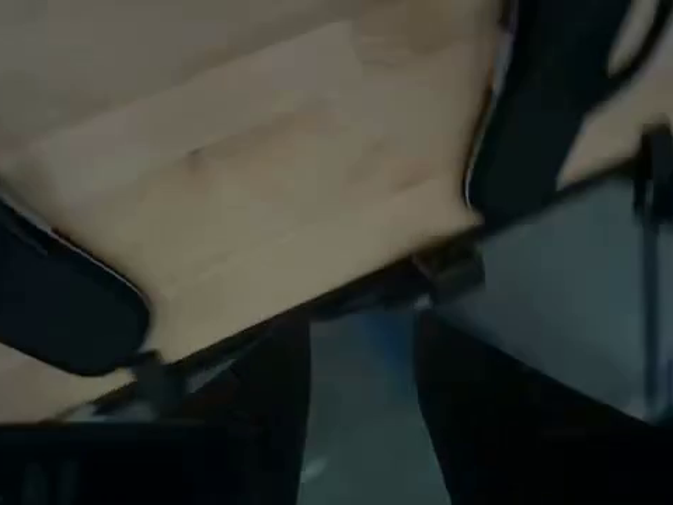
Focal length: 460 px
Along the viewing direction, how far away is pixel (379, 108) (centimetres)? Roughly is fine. 36
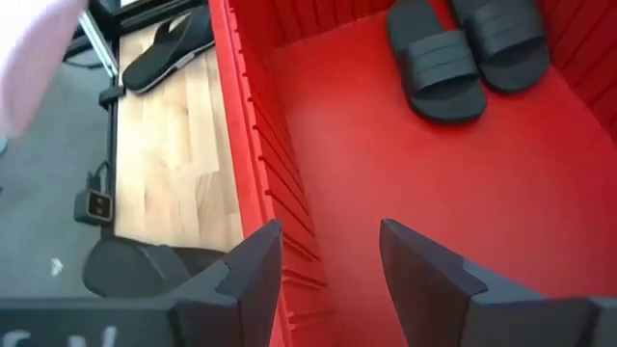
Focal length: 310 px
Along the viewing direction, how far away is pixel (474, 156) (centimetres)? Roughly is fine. 41
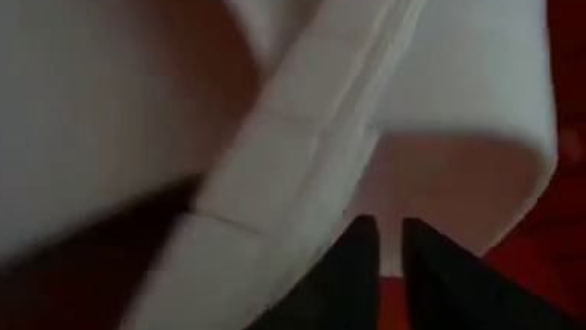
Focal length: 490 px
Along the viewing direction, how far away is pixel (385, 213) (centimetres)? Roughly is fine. 14
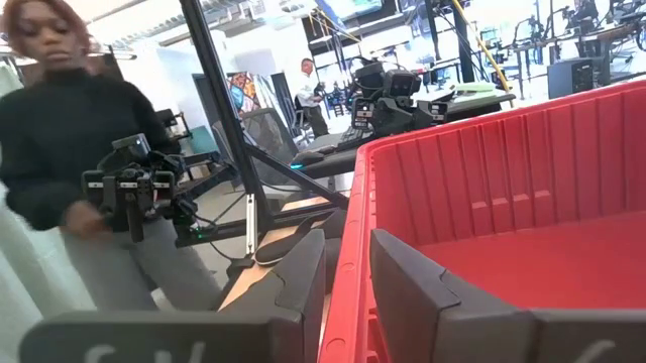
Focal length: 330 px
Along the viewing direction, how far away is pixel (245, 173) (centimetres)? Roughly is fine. 81
